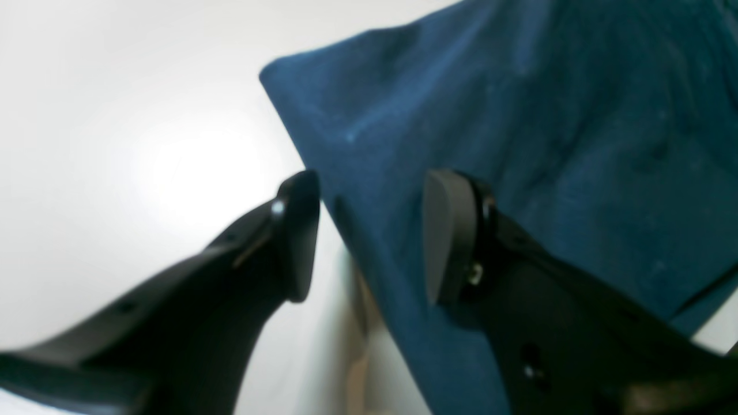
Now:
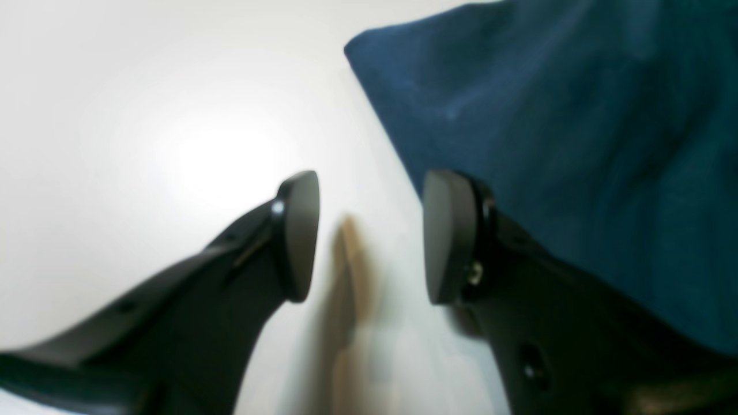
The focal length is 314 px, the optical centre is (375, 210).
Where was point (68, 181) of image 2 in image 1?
[15, 198]
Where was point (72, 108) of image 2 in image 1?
[19, 127]
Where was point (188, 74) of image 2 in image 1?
[133, 91]
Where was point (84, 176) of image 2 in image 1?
[31, 192]
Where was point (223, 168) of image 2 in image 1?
[168, 178]
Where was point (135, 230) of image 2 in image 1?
[81, 242]
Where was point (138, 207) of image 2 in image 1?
[84, 220]
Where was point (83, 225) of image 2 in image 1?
[31, 240]
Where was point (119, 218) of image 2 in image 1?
[65, 232]
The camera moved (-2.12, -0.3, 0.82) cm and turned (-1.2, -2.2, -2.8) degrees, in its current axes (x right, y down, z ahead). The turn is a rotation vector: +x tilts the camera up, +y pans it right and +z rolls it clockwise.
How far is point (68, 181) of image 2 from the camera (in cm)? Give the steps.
Match in image 1: (15, 198)
Lens distortion: too large to triangulate
Depth by eye ≈ 13.0 cm
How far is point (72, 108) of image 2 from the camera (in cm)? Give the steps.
Match in image 1: (19, 127)
Lens distortion: too large to triangulate
Depth by eye ≈ 13.9 cm
